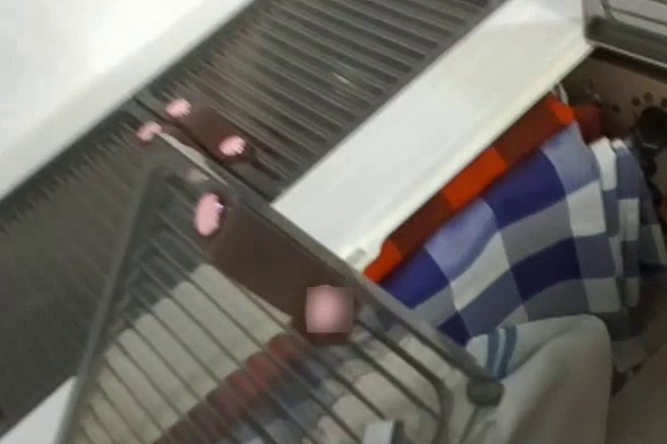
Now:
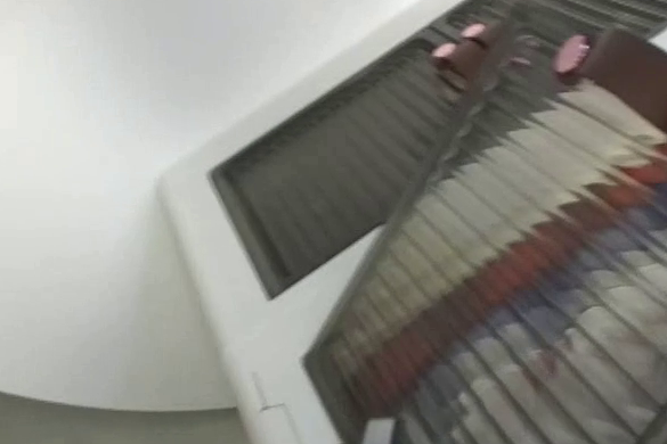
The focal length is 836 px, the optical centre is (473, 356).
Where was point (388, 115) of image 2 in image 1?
[98, 208]
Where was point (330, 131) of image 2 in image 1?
[34, 228]
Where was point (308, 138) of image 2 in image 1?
[11, 235]
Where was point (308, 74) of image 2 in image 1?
[4, 155]
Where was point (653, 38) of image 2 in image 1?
[360, 130]
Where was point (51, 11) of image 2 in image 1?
out of view
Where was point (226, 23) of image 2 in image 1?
out of view
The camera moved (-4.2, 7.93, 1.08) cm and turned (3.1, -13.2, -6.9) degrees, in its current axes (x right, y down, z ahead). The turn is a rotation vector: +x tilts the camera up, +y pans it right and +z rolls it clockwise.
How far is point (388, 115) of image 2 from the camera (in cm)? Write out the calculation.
Match in image 1: (98, 208)
Lens distortion: small
Corrected for the turn = (98, 208) rotated by (-3.1, 13.2, 6.9) degrees = (329, 233)
Parallax in y = 233 - 115 = 118 px
Pixels from centre = 233 - 356 = -123 px
Depth = (focal length * move down - pixels from centre * move ahead) / parallax = (836 * 7.93 - (-123) * 1.08) / 118 = (6629.48 - (-132.84)) / 118 = 6762.32 / 118 = 57.3 cm
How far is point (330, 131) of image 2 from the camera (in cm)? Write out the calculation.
Match in image 1: (34, 228)
Lens distortion: small
Corrected for the turn = (34, 228) rotated by (-3.1, 13.2, 6.9) degrees = (272, 247)
Parallax in y = 247 - 131 = 116 px
Pixels from centre = 247 - 356 = -109 px
Depth = (focal length * move down - pixels from centre * move ahead) / parallax = (836 * 7.93 - (-109) * 1.08) / 116 = (6629.48 - (-117.72)) / 116 = 6747.2 / 116 = 58.2 cm
